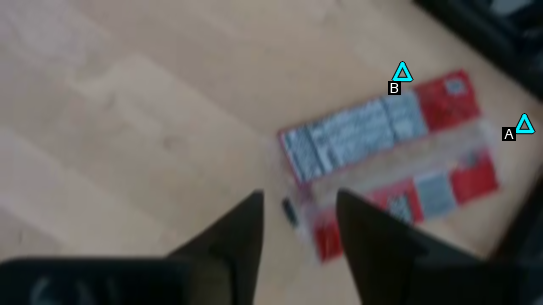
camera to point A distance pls Approx. 226 millimetres
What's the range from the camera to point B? Approx. 213 millimetres
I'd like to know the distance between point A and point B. Approx. 116 millimetres
